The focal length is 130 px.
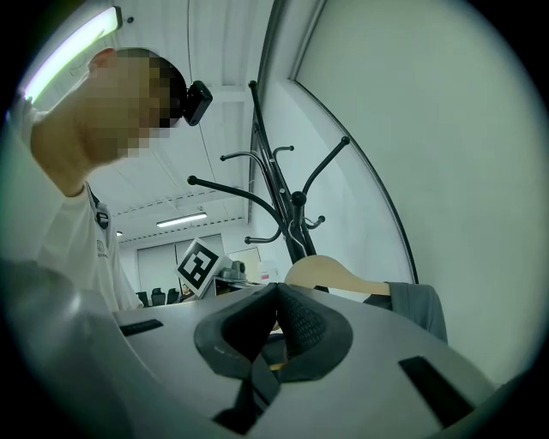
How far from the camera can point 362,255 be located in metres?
0.453

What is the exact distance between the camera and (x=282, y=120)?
0.773 meters

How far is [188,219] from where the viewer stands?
8.175 ft

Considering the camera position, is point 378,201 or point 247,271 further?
point 247,271

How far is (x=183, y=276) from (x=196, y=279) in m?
0.027

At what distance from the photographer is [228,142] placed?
1568 millimetres

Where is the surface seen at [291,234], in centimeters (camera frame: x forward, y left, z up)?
(26.2, -3.2, -3.3)

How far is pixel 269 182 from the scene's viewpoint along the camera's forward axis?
0.310m

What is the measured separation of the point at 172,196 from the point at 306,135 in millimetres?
2783

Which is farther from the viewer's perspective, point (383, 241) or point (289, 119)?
point (289, 119)

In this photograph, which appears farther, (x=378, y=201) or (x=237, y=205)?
(x=237, y=205)

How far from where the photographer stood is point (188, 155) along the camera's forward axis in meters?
1.522

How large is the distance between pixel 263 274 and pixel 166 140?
7.161 ft

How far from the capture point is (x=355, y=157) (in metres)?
0.499

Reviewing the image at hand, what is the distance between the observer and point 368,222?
422 millimetres

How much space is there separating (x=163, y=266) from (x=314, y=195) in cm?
509.2

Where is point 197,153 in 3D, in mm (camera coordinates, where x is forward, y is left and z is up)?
(1543, 1091, 920)
